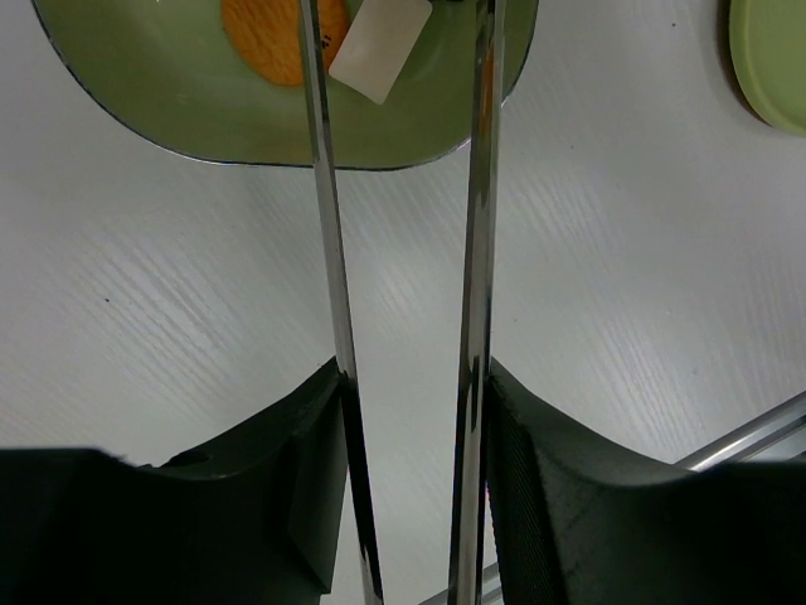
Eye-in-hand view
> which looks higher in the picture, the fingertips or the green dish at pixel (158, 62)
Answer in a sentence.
In the picture, the green dish at pixel (158, 62) appears higher than the fingertips.
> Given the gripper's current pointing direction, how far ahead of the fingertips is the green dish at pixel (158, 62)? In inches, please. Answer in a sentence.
Depth-wise, along the approach, the green dish at pixel (158, 62) lies in front of the fingers by 3.3 inches.
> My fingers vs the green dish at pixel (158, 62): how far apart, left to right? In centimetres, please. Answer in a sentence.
The lateral shift required before the jaws line up with the green dish at pixel (158, 62) is 8.5 centimetres to the left.
